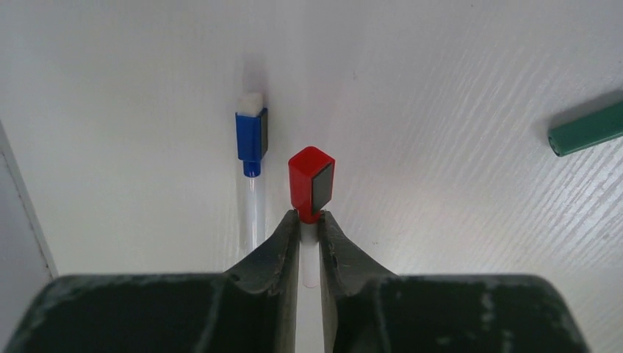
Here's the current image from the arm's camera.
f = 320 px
The gap between the jaw tips and the red cap at (x=312, y=163) is about 1.9 inches.
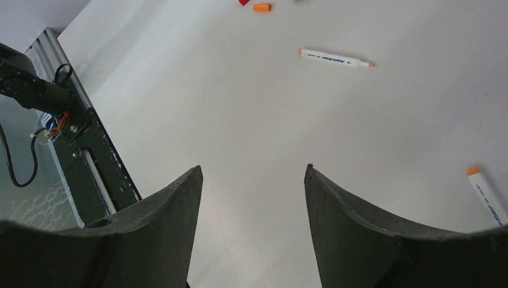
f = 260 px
The gap between the jaw tips and the orange cap at (x=473, y=170) is about 10.7 inches.
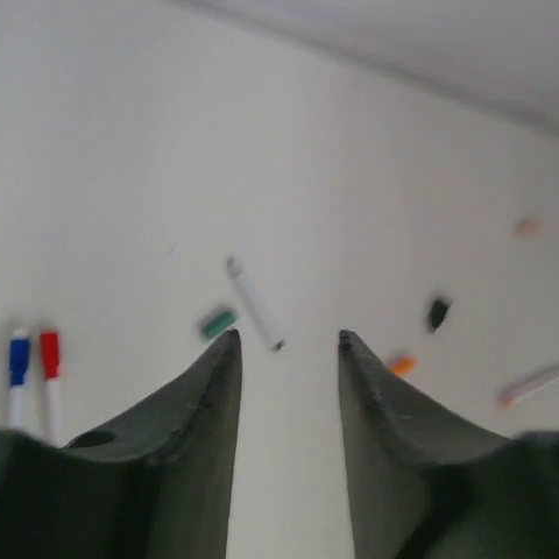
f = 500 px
The gap between the jaw tips and the red cap at (x=50, y=337) is about 10.5 inches.
